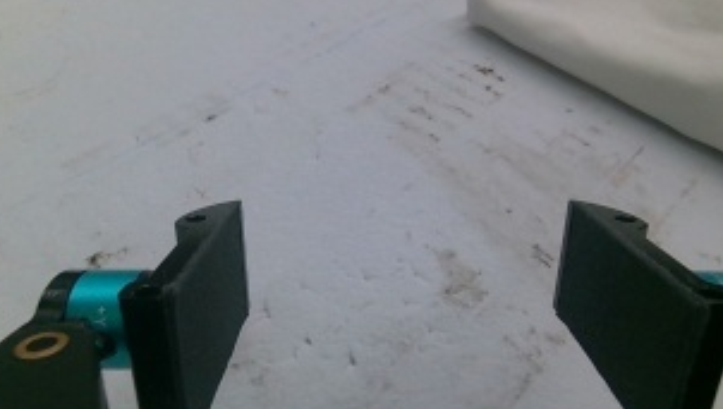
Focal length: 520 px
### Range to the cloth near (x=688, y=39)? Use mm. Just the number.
232

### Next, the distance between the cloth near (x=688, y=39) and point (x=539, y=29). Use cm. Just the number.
6.3

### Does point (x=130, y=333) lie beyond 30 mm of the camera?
yep

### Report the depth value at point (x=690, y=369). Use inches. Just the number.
2.8

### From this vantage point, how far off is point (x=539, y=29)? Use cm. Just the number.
24.3

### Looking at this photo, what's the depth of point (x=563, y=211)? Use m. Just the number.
0.190

